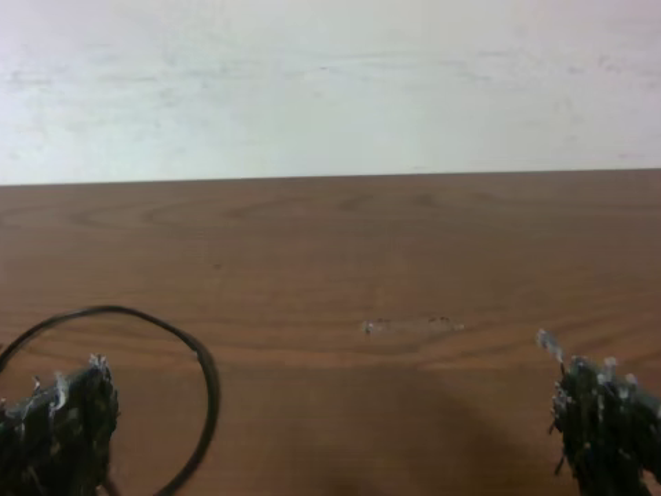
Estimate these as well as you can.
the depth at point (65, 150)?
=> 602 millimetres
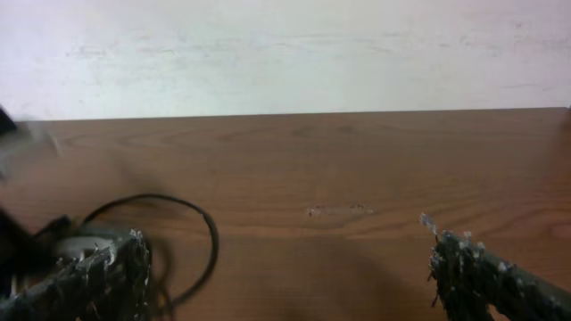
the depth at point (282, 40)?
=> 540 millimetres
